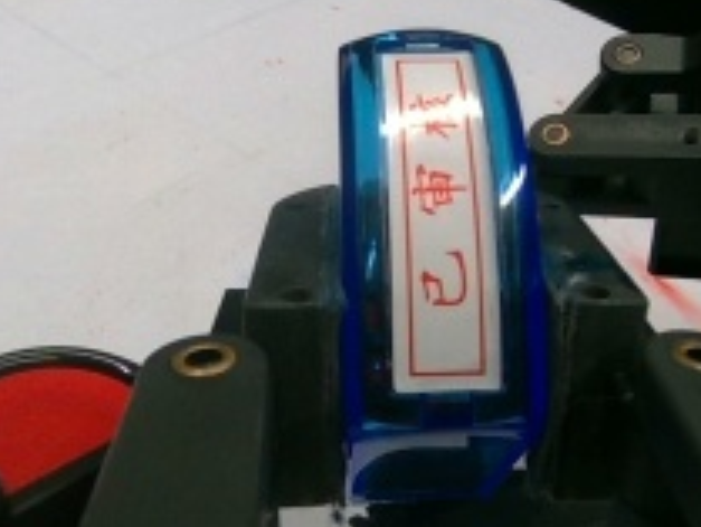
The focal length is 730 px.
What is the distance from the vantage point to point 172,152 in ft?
0.885

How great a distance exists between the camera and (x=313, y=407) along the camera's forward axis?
0.271ft

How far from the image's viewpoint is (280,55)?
33.6 centimetres

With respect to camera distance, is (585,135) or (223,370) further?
(585,135)

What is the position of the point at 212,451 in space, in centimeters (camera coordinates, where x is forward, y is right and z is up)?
(6.4, -1.2, -1.7)

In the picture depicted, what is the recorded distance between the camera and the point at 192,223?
0.806 ft

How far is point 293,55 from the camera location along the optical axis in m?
0.339

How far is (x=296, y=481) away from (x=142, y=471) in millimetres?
28

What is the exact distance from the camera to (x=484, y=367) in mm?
79

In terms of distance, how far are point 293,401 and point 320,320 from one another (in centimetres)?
1.1

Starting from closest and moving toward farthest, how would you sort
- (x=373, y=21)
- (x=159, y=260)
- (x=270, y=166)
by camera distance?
(x=159, y=260) < (x=270, y=166) < (x=373, y=21)

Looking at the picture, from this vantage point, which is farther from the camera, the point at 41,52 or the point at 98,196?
the point at 41,52

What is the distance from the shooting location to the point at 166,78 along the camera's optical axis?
11.96 inches

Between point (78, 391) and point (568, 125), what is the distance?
0.416 feet

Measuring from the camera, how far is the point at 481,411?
80 millimetres

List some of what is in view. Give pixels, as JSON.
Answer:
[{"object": "clear blue stamp", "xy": [441, 233]}]

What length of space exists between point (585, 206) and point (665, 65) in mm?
29

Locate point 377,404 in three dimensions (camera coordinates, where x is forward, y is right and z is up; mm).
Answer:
(82, 3, -16)
